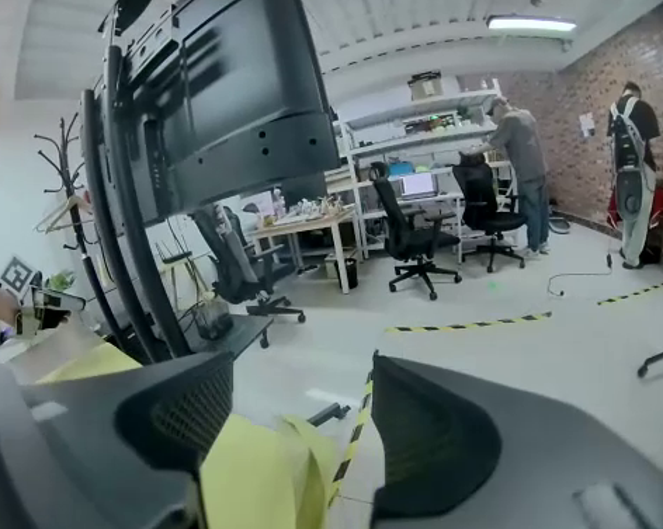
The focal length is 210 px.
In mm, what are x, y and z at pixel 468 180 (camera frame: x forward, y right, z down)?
(1869, 1366, -798)

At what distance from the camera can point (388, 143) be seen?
2381 millimetres

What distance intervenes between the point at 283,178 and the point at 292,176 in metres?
0.019

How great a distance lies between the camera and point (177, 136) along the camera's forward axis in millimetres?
365

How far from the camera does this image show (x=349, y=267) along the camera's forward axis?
203.7 cm

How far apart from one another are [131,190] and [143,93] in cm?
26.3

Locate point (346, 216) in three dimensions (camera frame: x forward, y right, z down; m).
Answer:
(2.030, 0.147, -0.459)

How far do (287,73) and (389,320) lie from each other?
4.937 ft

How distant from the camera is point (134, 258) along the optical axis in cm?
36.5

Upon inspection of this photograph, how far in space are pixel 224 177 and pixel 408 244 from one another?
1.528 meters

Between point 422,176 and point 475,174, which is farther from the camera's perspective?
point 422,176

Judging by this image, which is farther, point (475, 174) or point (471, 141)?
point (471, 141)

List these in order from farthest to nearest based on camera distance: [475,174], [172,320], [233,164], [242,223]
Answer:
1. [242,223]
2. [475,174]
3. [172,320]
4. [233,164]

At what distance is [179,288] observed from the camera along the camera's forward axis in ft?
5.556

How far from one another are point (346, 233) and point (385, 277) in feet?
3.067

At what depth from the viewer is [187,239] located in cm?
178.6

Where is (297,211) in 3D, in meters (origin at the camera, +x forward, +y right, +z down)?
(2.455, -0.402, -0.638)

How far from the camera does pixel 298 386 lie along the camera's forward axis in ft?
3.521

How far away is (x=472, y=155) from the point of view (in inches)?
74.73

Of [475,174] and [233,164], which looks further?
[475,174]

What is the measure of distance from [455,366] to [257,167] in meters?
1.249

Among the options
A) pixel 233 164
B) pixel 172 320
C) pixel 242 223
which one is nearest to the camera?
pixel 233 164

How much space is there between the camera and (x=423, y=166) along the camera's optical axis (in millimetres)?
2366
